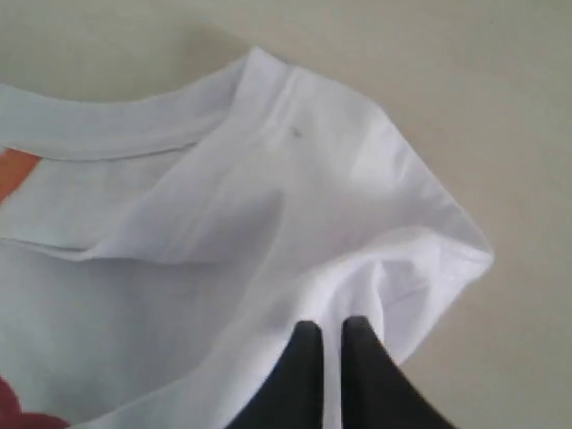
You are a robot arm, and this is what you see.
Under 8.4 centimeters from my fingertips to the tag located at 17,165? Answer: no
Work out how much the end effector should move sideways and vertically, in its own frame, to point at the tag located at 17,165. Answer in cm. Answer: left: 12.4 centimeters, then up: 2.2 centimeters
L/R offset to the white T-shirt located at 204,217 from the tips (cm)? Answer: left: 4.6 centimeters
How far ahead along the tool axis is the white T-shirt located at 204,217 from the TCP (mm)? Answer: around 73 millimeters
